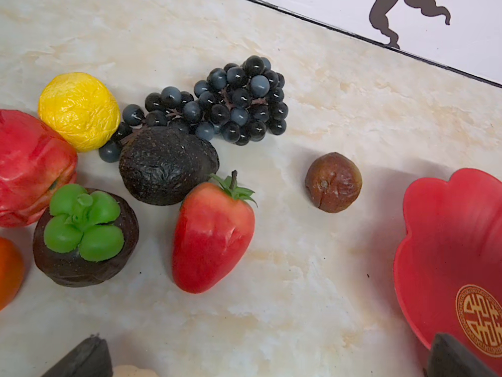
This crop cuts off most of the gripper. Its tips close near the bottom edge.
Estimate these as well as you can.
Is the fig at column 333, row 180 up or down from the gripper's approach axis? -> down
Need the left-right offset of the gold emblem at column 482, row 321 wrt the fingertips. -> right by 20.3 cm
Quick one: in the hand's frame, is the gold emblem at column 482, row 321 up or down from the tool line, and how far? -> down by 17.1 cm
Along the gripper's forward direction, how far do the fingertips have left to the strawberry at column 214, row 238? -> about 12.7 cm
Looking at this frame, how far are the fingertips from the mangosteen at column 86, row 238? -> about 14.5 cm
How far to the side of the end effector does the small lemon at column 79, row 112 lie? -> left by 13.5 cm
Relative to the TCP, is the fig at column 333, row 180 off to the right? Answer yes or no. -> yes
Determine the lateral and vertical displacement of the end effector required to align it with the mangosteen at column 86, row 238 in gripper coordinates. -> left by 10.4 cm and down by 3.5 cm
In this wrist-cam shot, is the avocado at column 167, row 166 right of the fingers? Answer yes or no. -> no
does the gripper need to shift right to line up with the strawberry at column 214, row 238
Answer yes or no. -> no
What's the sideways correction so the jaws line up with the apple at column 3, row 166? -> left by 15.2 cm
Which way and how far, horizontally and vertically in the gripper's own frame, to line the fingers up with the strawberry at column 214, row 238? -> left by 3.5 cm and down by 6.0 cm
